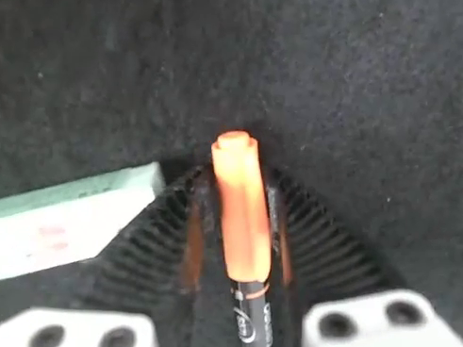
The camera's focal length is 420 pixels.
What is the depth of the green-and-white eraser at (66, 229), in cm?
12.9
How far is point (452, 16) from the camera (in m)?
0.13
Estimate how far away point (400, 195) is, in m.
0.14
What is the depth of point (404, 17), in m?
0.13
